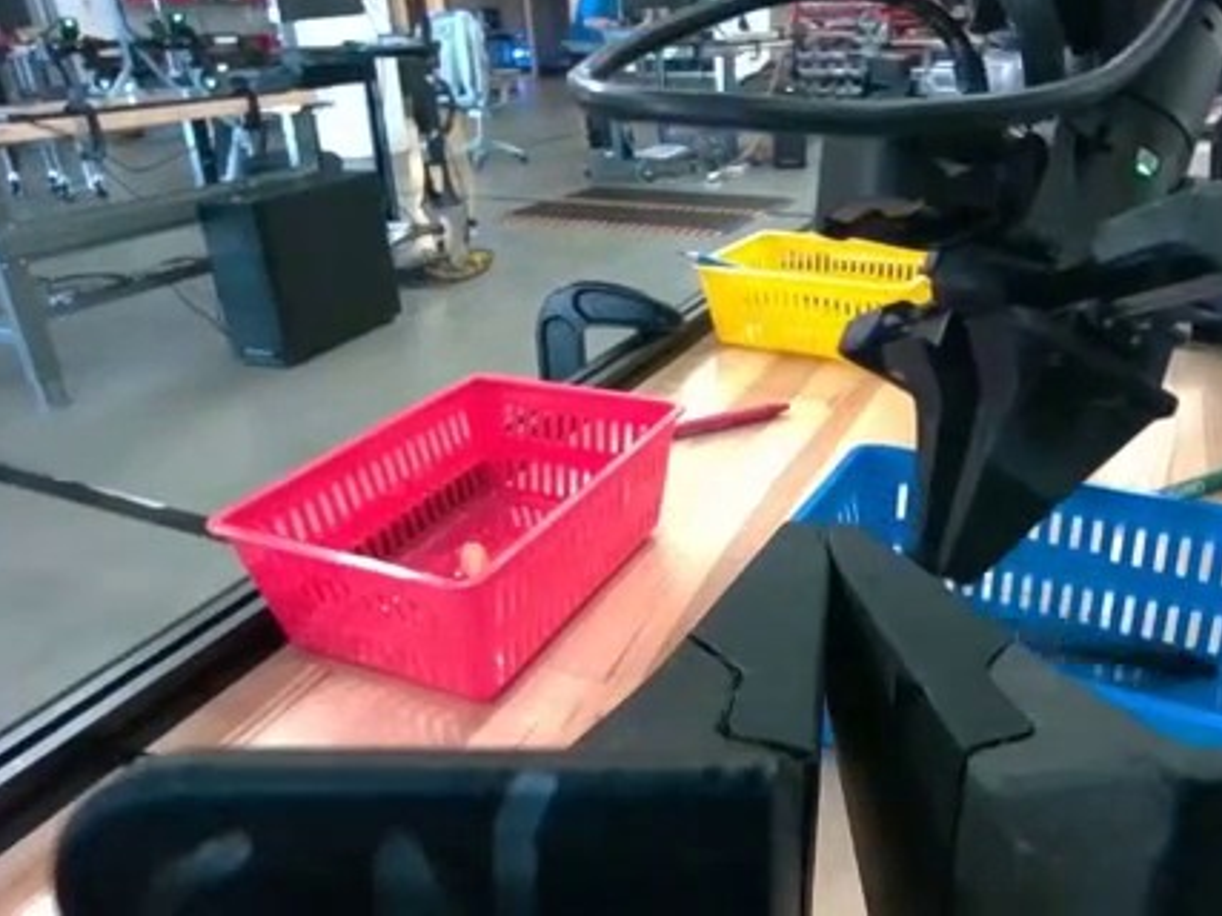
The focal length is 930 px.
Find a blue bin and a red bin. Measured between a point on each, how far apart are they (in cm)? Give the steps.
Blue bin: at (1140, 568), depth: about 31.7 cm
Red bin: at (430, 548), depth: about 39.6 cm
Offset in the image plane: about 27.1 cm
Depth offset = 39.6 - 31.7 = 7.9 cm
Total distance = sqrt(offset in the image plane^2 + depth offset^2) = sqrt(27.1^2 + 7.9^2) = 28.2 cm
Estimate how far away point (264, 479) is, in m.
2.319
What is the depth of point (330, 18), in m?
3.614
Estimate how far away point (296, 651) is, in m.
0.337
